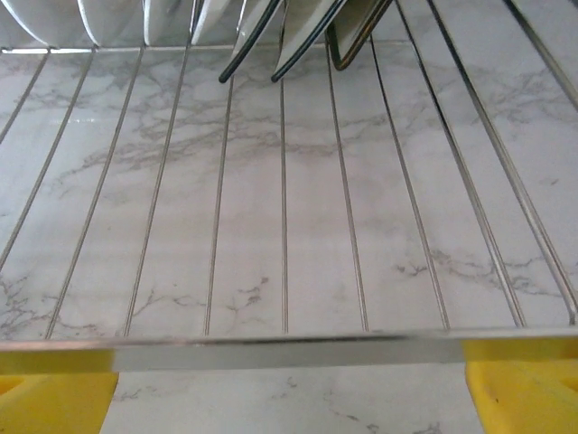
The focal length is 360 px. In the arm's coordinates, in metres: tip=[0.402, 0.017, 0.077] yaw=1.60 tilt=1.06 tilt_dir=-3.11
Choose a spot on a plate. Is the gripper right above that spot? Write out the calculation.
Plate: at (352, 26)
Going straight down, the gripper lands at: (294, 398)
Error right in the image ~ 0.033 m
Error up in the image ~ 0.169 m
Image right, in the arm's axes = (cos(yaw), sin(yaw)) = (cos(1.60), sin(1.60)) = (-0.029, 1.000)
Image up, in the arm's axes = (-sin(yaw), cos(yaw)) = (-1.000, -0.029)
Move = error right * image right + error up * image up = 0.033 * (-0.029, 1.000) + 0.169 * (-1.000, -0.029) = (-0.170, 0.028) m
Target = tip + move = (0.402, 0.017) + (-0.170, 0.028) = (0.232, 0.045) m
Length of the move = sqrt((-0.170)**2 + 0.028**2) = 0.172 m
Lined up (within 0.02 m)? 0.172 >= 0.02, so no
